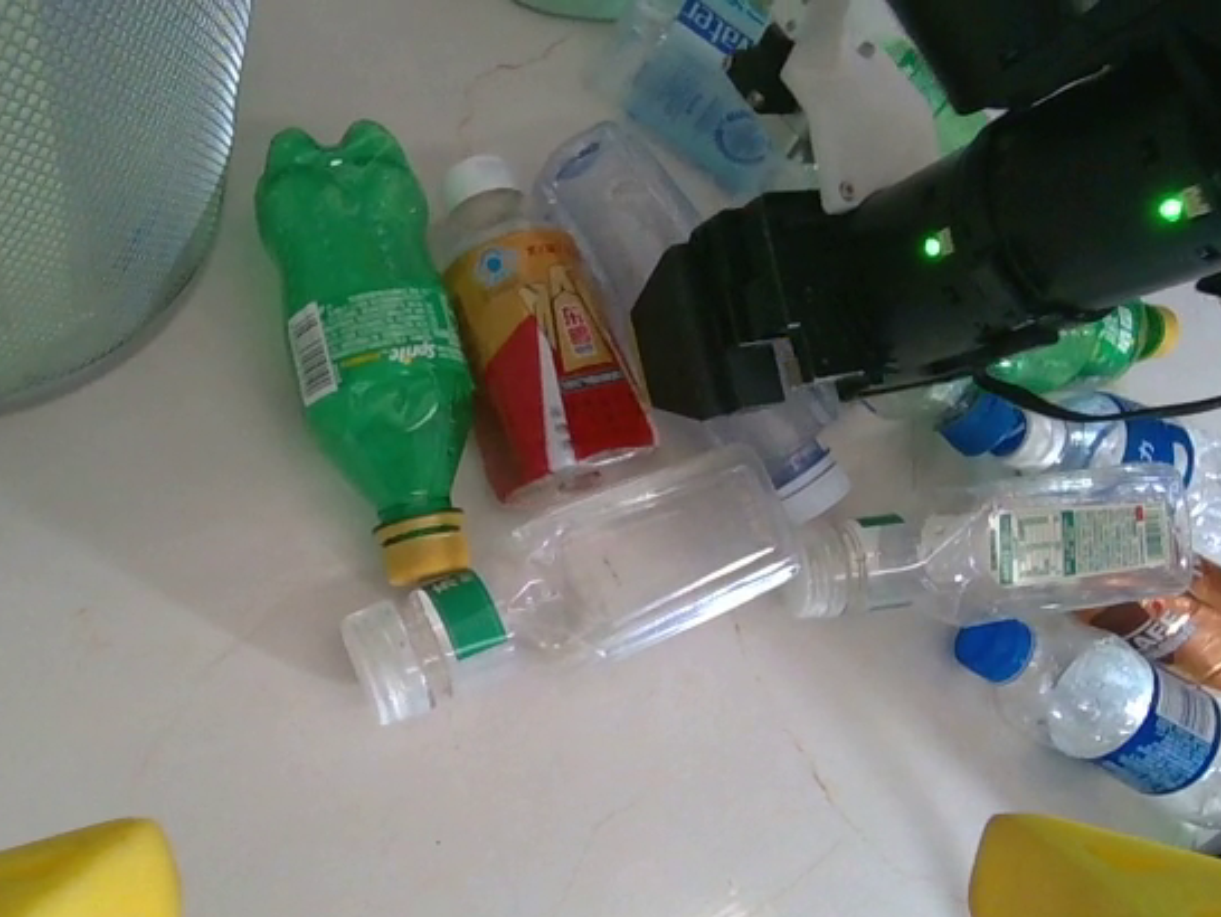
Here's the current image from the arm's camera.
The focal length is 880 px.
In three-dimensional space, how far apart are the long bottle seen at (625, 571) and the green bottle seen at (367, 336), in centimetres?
~11.8 centimetres
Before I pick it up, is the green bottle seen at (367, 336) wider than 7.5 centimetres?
no
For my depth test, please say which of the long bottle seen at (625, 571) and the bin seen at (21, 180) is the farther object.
the long bottle
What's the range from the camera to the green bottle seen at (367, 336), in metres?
~0.287 metres
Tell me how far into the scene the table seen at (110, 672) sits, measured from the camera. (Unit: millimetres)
~287 millimetres
